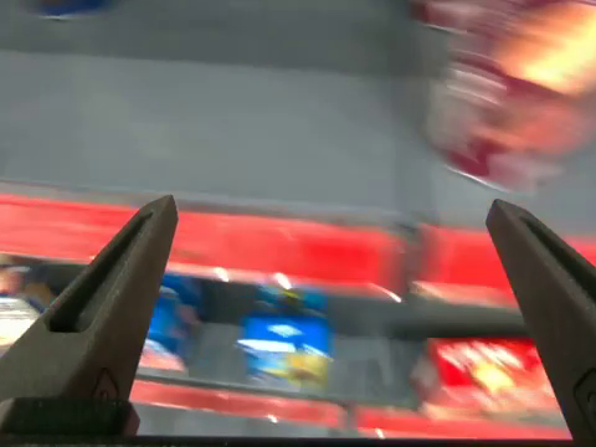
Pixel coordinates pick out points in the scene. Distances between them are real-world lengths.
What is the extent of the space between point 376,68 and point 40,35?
0.292 m

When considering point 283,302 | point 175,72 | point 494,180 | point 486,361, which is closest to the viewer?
point 494,180

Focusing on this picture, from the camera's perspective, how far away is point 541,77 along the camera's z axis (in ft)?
0.589

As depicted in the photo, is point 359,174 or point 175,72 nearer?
point 359,174

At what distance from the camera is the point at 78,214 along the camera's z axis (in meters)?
0.246

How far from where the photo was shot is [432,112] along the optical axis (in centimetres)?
27.8

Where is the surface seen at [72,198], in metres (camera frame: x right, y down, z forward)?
(-0.137, -0.016, 0.247)

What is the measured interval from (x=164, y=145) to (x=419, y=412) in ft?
1.508

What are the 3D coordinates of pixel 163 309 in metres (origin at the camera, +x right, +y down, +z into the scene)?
(-0.166, 0.106, 0.502)

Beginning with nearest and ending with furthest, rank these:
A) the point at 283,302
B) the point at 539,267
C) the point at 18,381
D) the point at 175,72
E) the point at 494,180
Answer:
the point at 18,381
the point at 539,267
the point at 494,180
the point at 175,72
the point at 283,302

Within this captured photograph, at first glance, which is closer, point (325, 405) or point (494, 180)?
point (494, 180)

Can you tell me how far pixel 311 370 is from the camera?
19.35 inches

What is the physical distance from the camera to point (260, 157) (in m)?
0.260

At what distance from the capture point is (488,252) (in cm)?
22.5

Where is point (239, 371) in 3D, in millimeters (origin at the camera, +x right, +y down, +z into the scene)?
(-81, 204, 557)

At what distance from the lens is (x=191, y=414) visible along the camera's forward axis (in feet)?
1.907

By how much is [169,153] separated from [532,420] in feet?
1.772

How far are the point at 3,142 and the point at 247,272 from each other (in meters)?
0.189

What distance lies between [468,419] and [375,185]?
1.367ft

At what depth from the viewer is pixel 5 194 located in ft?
0.816

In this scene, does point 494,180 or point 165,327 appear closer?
point 494,180

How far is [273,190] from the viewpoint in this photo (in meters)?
0.243

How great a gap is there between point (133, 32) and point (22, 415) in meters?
0.364
